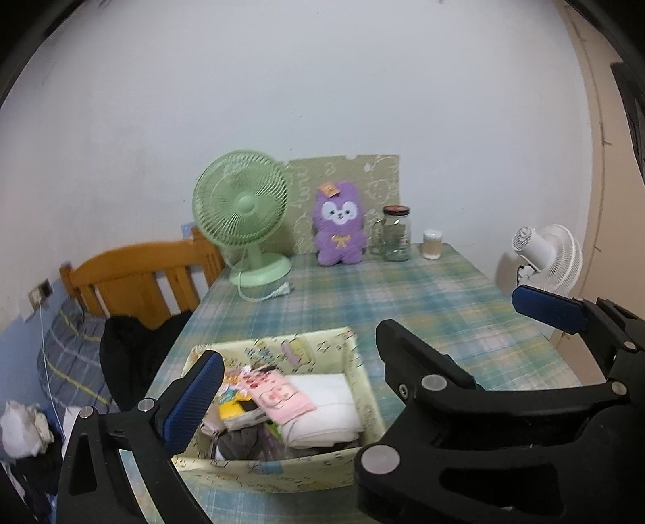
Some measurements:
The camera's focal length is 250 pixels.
What's the distance between point (464, 209) and point (242, 268) (inches)?
A string stretched from point (464, 209) to point (242, 268) would measure 27.9 in.
what depth is point (184, 433) at
(Unit: inches)
The scene depth at point (184, 433) is 2.6 in.
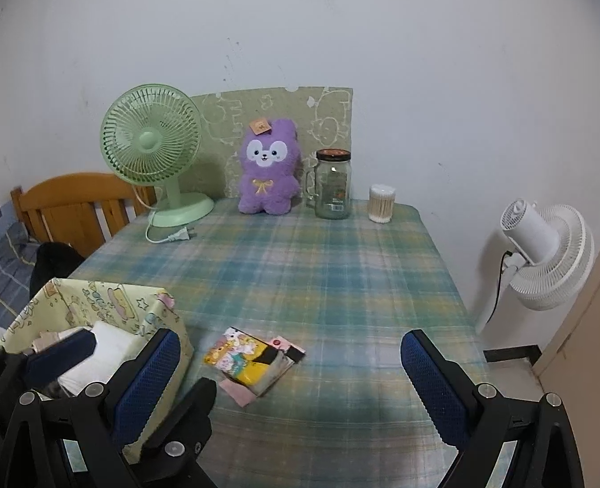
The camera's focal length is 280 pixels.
What's the distance between point (158, 68) and point (114, 193) (inches)?
A string stretched from point (158, 68) to point (114, 193) would measure 16.1 in.
what depth is point (130, 195) at
(Unit: inches)
The scene depth at point (130, 195) is 28.0 in.
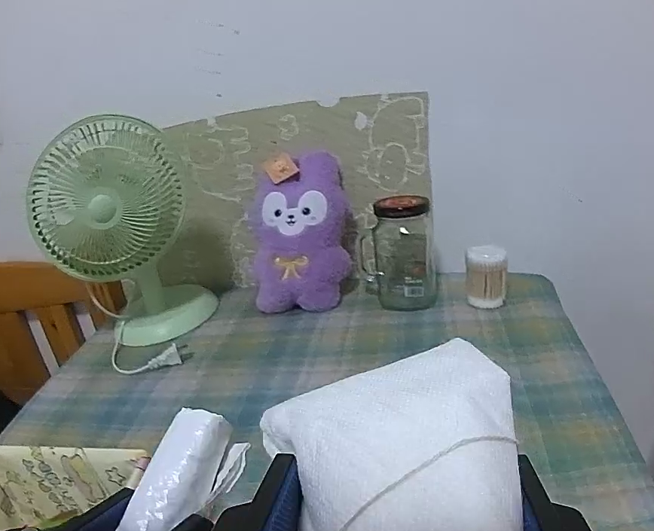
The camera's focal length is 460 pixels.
What's the distance between point (417, 150) and point (638, 425) (inches)?
A string stretched from point (417, 150) to point (638, 425) would measure 27.3 in.
what depth is point (638, 425) at
(Unit: inches)
The scene depth at point (638, 425) is 29.1 in.
